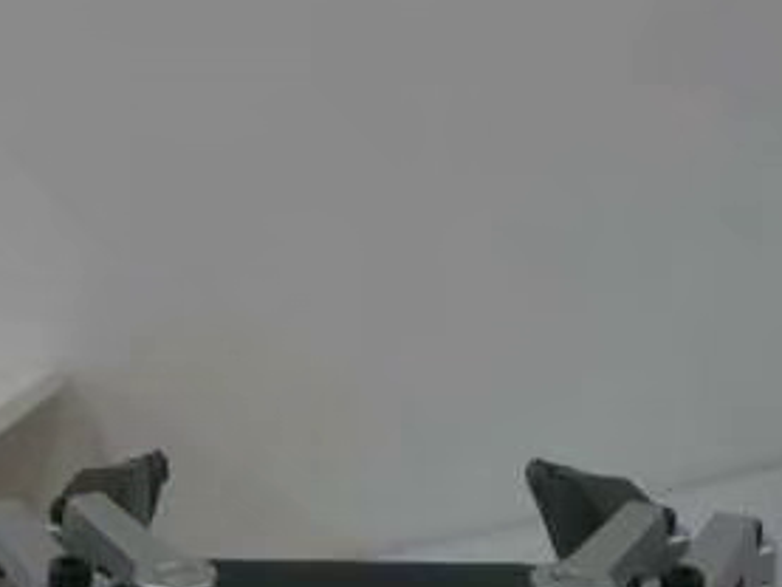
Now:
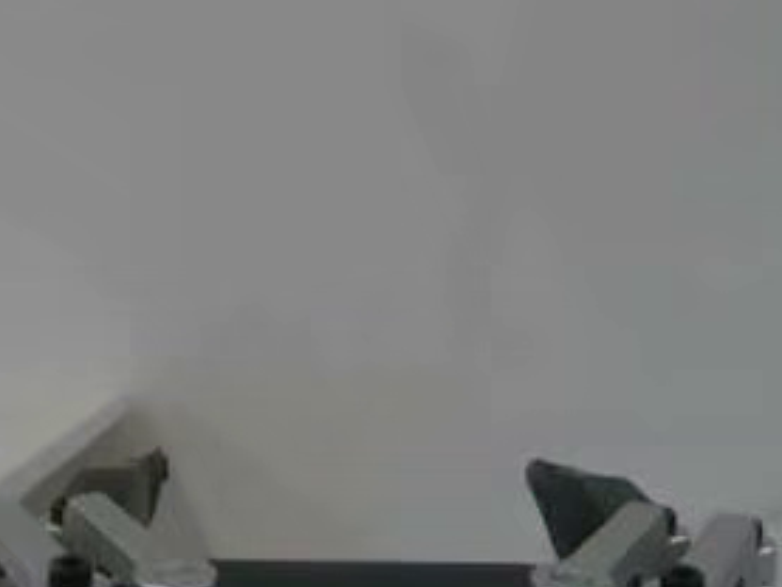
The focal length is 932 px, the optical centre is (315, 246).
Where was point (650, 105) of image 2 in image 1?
[572, 90]
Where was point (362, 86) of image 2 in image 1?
[292, 66]
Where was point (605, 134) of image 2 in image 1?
[528, 117]
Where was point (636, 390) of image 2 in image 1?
[556, 366]
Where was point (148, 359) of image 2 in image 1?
[78, 337]
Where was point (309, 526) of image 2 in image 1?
[239, 500]
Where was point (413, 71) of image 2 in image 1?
[342, 53]
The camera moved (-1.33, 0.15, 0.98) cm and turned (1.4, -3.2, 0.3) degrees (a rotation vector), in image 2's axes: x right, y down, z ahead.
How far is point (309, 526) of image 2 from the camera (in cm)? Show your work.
Match in image 1: (239, 500)
Lens distortion: small
Corrected for the turn = (239, 500) rotated by (-1.4, 3.2, -0.3) degrees = (292, 524)
Parallax in x = 292 - 309 = -17 px
Pixels from centre = 292 - 315 = -23 px
Depth = (focal length × move right - pixels from centre × move ahead) / parallax = (932 × (-1.33) - (-23) × 0.98) / (-17) = (-1239.56 - (-22.54)) / (-17) = -1217.02 / (-17) = 71.6 cm
